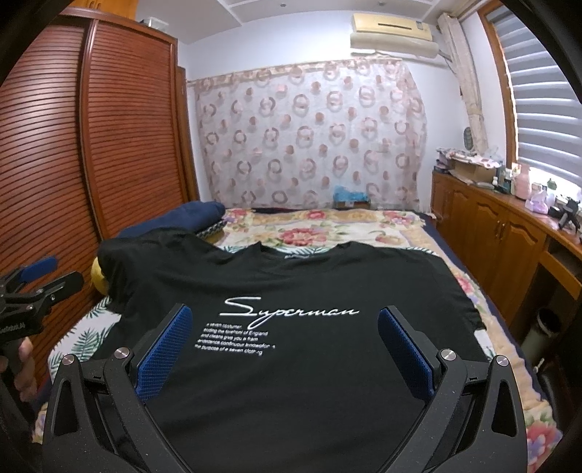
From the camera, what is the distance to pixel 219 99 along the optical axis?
187.1 centimetres

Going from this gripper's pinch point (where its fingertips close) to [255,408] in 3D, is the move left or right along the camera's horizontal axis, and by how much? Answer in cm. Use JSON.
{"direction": "left", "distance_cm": 3.0}

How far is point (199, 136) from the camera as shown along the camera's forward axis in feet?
6.79

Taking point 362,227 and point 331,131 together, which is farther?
point 331,131

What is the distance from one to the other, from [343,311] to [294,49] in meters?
2.30

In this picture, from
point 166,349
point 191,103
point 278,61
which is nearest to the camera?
point 166,349

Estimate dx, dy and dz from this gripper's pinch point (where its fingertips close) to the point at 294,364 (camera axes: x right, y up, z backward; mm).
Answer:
(10, -101, -95)

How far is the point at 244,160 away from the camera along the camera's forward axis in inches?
83.43

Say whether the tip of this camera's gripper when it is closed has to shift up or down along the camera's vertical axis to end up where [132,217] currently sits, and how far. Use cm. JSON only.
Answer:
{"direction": "up", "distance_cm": 15.5}

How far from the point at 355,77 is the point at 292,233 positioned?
1607 mm

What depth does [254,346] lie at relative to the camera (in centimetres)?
25.3

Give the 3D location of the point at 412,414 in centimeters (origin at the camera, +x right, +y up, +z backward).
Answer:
(12.0, -16.3, -13.7)

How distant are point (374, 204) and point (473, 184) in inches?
38.86

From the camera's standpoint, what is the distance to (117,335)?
0.25 meters

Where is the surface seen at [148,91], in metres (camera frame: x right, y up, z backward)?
(-0.762, 0.830, -0.865)

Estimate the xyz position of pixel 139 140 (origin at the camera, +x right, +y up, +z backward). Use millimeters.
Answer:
(-754, 520, -901)

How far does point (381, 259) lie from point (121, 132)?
1168 millimetres

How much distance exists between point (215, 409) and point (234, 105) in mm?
2326

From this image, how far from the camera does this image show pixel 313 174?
207.2 cm

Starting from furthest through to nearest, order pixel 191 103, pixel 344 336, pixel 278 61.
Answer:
pixel 191 103 → pixel 278 61 → pixel 344 336

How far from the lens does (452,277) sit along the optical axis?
0.31 metres

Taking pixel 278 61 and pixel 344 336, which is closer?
pixel 344 336

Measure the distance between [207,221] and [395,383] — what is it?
477 mm

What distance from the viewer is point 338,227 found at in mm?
1294

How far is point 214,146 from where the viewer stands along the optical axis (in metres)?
2.10

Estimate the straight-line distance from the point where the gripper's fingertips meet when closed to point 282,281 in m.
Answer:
0.24

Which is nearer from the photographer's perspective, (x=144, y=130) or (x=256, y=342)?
(x=256, y=342)
